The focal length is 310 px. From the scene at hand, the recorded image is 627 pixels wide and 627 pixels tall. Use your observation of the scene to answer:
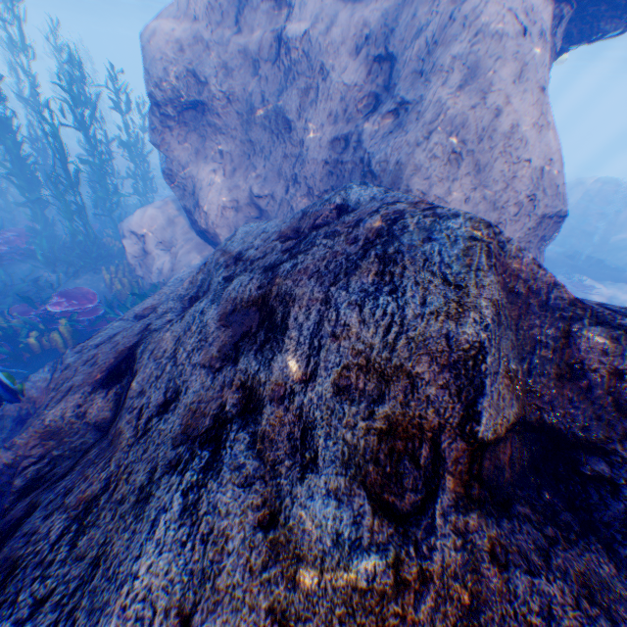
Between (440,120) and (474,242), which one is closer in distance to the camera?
(474,242)

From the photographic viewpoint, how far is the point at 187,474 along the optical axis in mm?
1806

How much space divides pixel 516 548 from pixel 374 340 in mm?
1339

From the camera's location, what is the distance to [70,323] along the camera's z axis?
7188mm

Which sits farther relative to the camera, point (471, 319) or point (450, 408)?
point (471, 319)

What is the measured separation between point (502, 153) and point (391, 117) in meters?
2.11

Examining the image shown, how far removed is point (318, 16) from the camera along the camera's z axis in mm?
6539

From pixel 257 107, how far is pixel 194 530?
8.46 metres

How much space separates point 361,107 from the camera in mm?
6547

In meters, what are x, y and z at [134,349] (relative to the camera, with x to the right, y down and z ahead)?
(-2.01, 0.40, 3.53)

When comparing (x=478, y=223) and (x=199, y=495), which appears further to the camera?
(x=478, y=223)

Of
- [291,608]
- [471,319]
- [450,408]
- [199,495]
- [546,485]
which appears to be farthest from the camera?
[546,485]

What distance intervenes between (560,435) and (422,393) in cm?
117

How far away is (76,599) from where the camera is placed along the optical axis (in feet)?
4.97

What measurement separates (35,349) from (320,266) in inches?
309

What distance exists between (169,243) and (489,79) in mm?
8441

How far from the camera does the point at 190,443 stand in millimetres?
2023

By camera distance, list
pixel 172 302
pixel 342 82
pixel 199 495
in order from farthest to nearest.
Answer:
pixel 342 82 > pixel 172 302 > pixel 199 495

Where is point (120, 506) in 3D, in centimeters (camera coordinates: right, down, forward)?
(-114, 114, 186)

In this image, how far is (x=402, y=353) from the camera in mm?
2070

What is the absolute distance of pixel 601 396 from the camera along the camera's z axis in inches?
86.8

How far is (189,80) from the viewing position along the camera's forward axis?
24.2 ft

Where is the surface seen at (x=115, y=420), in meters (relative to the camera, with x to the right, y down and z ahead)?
(-1.85, 1.00, 2.92)
